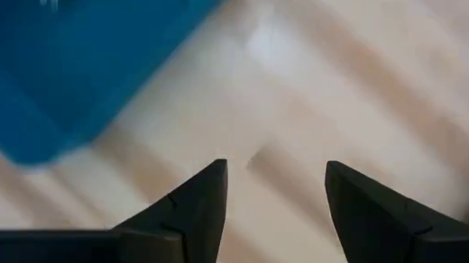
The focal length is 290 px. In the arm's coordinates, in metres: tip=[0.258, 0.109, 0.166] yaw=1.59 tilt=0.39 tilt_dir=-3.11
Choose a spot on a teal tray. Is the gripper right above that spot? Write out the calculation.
Teal tray: pixel (61, 67)
Going straight down, the gripper lands at: (262, 147)
Error right in the picture: about -0.196 m
Error up in the picture: about 0.078 m
Picture right, in the arm's axes = (cos(yaw), sin(yaw)) = (cos(1.59), sin(1.59)) = (-0.019, 1.000)
Picture up, in the arm's axes = (-sin(yaw), cos(yaw)) = (-1.000, -0.019)
Move = error right * picture right + error up * picture up = -0.196 * (-0.019, 1.000) + 0.078 * (-1.000, -0.019) = (-0.074, -0.197) m
Goal = tip + move = (0.258, 0.109) + (-0.074, -0.197) = (0.184, -0.088) m
Length of the move = sqrt((-0.074)^2 + (-0.197)^2) = 0.210 m
Lined up (within 0.02 m)? 0.210 >= 0.02, so no
